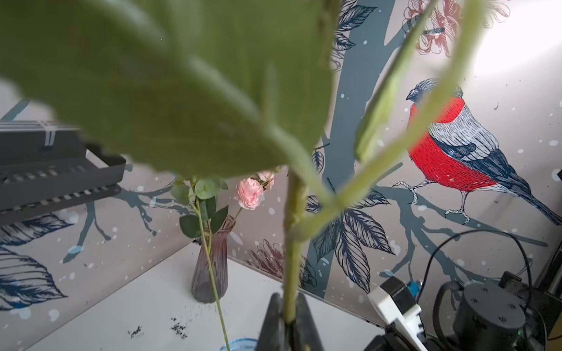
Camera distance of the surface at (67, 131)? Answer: Approx. 16.8 in
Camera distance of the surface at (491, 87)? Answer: Approx. 20.4 in
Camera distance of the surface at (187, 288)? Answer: Approx. 27.2 in
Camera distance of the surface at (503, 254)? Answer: Approx. 23.0 in
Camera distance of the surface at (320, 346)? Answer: Approx. 2.6 in
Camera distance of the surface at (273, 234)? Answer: Approx. 32.4 in
